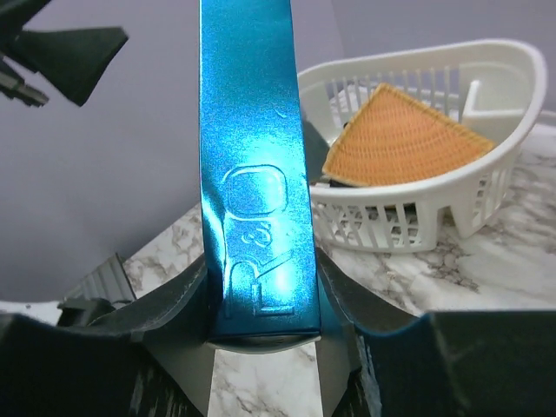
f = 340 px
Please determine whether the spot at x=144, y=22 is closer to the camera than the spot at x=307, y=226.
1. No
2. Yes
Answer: 1
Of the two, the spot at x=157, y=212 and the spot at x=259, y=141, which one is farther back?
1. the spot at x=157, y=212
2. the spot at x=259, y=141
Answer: 1
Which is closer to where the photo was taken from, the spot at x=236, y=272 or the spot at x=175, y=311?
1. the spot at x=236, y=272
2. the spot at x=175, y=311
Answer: 2
